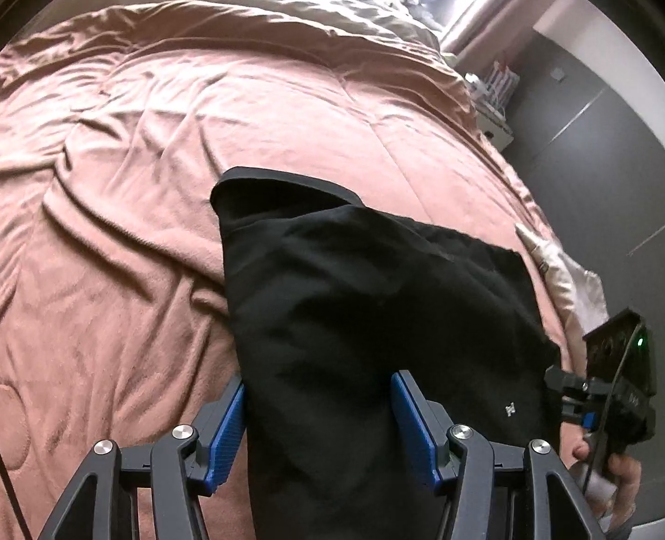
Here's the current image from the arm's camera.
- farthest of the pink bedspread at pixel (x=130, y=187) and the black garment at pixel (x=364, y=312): pink bedspread
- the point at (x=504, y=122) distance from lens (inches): 48
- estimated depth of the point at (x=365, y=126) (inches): 15
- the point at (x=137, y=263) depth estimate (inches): 6
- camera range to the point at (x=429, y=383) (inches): 5
